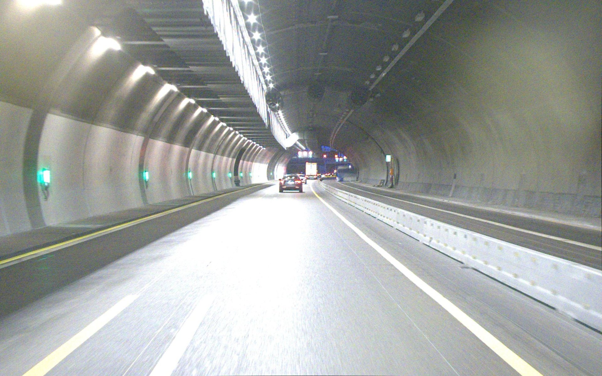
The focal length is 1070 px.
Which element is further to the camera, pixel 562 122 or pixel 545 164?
pixel 545 164

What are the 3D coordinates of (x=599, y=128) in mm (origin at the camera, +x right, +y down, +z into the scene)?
(10023, -1854, 35802)

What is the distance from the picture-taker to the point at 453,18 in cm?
4001

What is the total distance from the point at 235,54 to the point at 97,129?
16.9 feet

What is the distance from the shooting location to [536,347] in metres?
9.62

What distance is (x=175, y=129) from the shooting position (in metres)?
52.2

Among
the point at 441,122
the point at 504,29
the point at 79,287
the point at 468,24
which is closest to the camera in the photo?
the point at 79,287

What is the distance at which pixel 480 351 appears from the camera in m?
9.45

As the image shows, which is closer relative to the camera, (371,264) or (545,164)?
(371,264)

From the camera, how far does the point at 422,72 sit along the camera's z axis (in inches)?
2268

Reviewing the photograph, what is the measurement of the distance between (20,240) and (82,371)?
15002mm

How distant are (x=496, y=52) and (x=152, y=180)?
16.2 meters

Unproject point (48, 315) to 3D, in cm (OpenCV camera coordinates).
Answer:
(-269, 141, 1156)

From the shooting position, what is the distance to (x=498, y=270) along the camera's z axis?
51.0 feet

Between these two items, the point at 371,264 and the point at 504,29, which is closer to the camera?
the point at 371,264

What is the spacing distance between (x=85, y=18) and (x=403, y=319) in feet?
51.6

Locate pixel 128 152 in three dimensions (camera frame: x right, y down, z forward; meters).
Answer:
(-6.49, -1.20, 40.84)

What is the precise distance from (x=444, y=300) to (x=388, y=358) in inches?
163

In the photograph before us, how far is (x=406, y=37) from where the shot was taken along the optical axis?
48818mm

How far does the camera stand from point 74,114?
29.9m

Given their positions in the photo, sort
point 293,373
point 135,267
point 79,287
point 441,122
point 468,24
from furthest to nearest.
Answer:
point 441,122, point 468,24, point 135,267, point 79,287, point 293,373

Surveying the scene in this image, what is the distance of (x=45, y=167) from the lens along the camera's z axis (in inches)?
1103

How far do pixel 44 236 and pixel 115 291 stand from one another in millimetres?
10844
